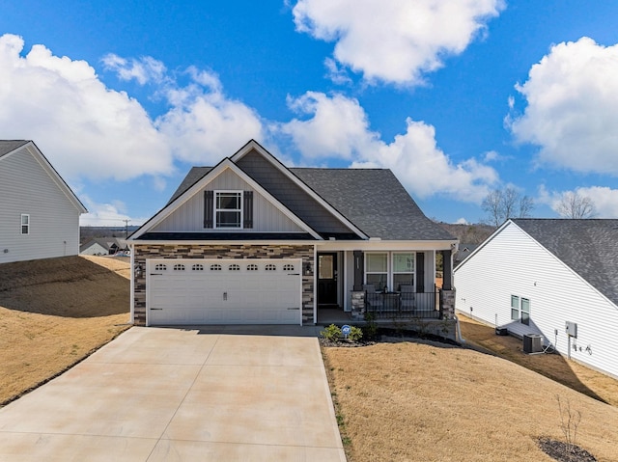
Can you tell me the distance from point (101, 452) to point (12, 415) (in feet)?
7.73

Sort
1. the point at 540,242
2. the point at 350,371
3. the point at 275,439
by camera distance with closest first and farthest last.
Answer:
the point at 275,439
the point at 350,371
the point at 540,242

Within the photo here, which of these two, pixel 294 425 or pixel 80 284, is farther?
pixel 80 284

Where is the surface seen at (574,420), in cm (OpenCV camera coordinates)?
(534, 381, 713)

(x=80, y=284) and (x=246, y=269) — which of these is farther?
(x=80, y=284)

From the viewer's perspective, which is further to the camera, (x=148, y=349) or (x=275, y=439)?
(x=148, y=349)

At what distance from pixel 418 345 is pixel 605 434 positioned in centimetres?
460

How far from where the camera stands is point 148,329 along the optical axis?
1155 centimetres

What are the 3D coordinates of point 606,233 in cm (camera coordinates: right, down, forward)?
(1448, 14, 1720)

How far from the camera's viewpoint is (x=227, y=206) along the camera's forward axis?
1234cm

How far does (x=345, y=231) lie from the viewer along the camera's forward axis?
44.0 ft

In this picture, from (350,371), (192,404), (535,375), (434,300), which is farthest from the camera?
(434,300)

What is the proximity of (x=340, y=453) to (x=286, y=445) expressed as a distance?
87 centimetres

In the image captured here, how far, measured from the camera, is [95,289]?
18.8m

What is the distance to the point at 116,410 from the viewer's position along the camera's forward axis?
21.3 feet

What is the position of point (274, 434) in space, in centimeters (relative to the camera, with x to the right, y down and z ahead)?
(-57, 338, 587)

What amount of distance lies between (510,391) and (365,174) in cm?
1165

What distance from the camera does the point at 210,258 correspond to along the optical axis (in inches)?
473

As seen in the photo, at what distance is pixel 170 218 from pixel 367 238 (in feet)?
22.9

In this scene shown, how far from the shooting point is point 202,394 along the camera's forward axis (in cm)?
716

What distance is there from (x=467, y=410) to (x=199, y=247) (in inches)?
354

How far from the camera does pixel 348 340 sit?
1062cm

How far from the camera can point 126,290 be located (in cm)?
2023
